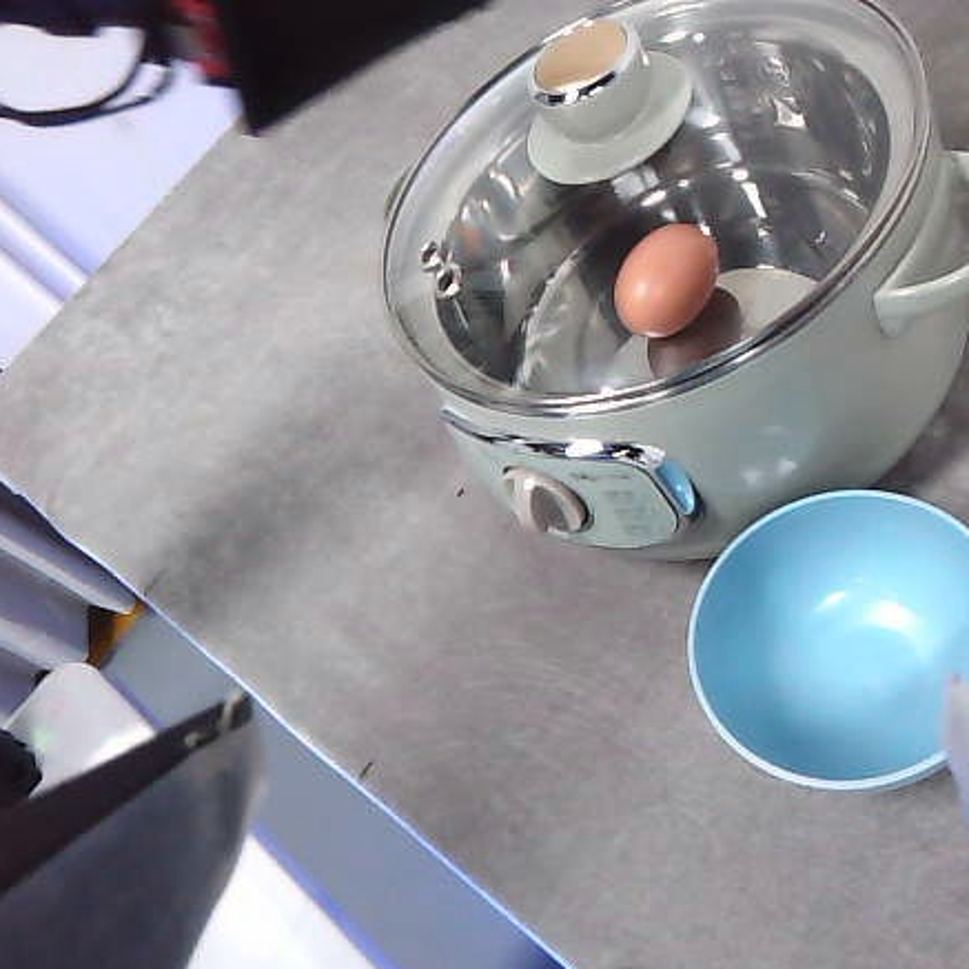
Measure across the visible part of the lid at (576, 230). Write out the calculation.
Real span ≈ 23.3 cm
Edges: (390, 315), (922, 75)
Span in pixels = √((922 − 390)² + (315 − 75)²) = 584 px
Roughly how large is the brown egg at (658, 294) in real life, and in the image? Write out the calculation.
Real span ≈ 5.6 cm
Edges: (638, 334), (693, 225)
Span in pixels = √((693 − 638)² + (334 − 225)²) = 122 px
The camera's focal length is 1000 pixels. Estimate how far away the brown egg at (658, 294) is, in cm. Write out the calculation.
Distance from the camera = focal length × real span / span in pixels = 1000 × 5.6 / 122 = 45.9 cm
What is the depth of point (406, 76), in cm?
79.7
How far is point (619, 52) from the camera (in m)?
0.364
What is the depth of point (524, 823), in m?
0.442
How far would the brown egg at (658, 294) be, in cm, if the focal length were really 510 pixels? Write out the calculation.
Distance from the camera = focal length × real span / span in pixels = 510 × 5.6 / 122 = 23.4 cm
